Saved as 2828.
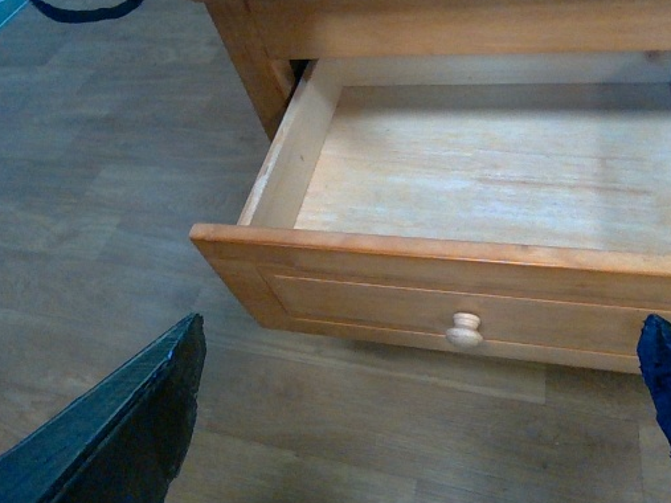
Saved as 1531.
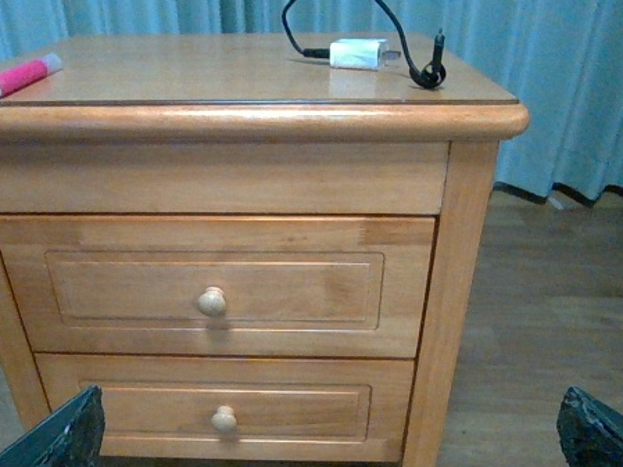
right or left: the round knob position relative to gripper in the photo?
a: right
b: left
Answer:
b
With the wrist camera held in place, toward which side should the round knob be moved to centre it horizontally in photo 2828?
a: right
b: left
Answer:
b
